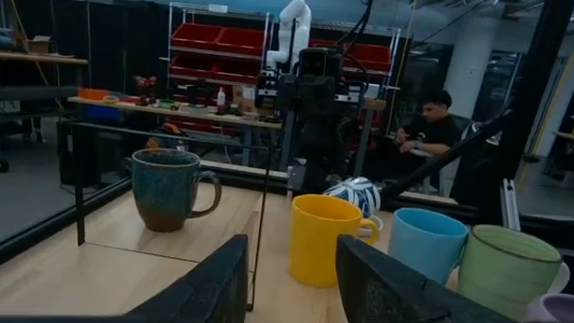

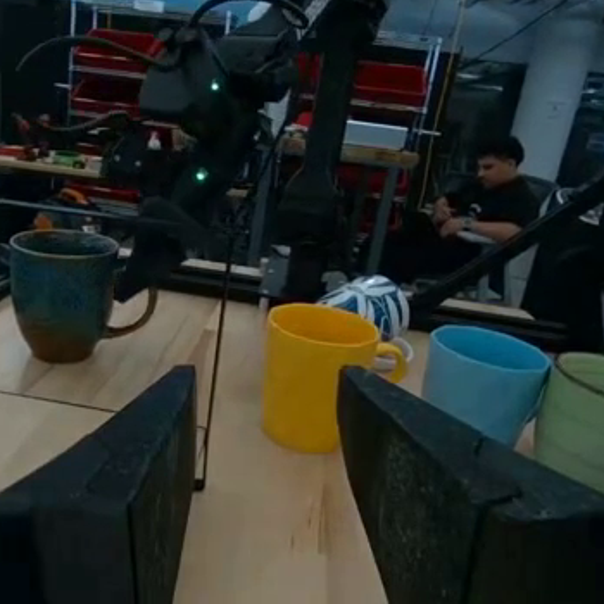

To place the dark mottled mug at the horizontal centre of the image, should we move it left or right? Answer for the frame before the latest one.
Right

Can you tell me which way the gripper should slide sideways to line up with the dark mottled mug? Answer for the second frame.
Left

